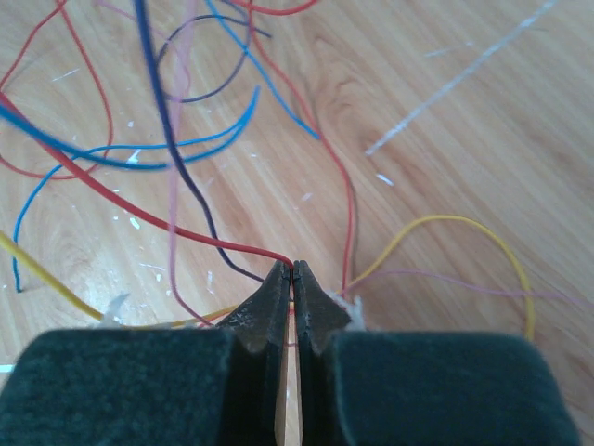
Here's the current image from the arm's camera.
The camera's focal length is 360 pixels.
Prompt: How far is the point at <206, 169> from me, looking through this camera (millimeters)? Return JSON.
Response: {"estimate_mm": 225}

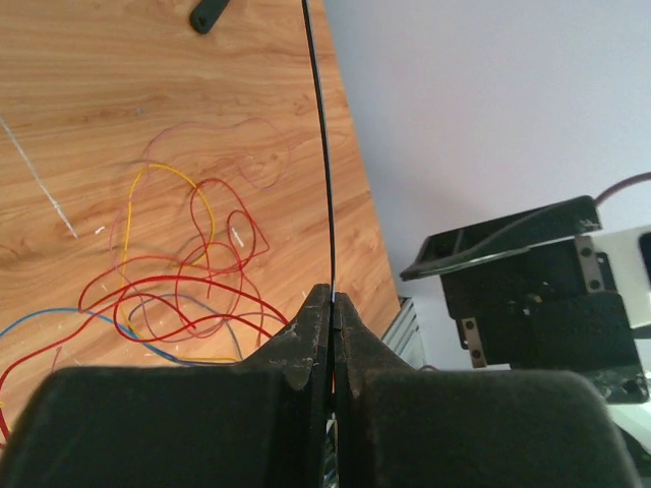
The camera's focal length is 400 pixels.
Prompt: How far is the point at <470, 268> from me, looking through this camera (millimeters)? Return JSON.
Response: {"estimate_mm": 265}

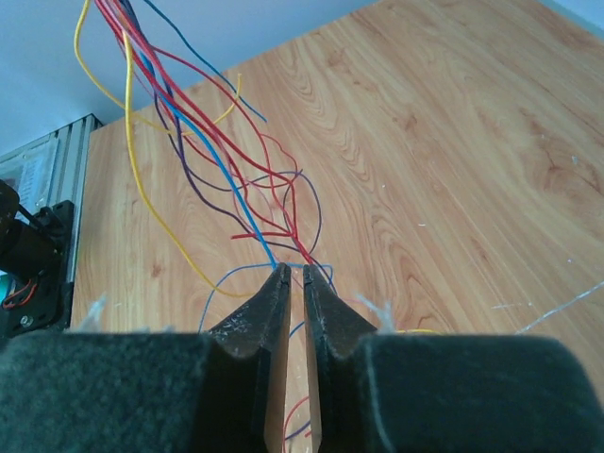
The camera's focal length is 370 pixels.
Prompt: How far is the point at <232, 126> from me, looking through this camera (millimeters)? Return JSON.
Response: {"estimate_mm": 537}

